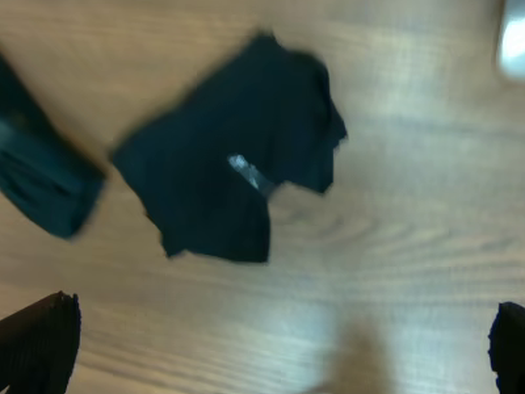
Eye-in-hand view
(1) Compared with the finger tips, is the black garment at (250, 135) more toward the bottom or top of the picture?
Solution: The black garment at (250, 135) is closer to the top edge than the finger tips.
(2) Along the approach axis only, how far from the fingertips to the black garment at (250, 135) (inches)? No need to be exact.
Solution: Roughly 11 in ahead of the tips.
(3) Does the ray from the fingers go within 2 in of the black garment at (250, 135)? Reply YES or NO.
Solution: NO
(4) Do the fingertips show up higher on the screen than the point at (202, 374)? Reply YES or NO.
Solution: YES.
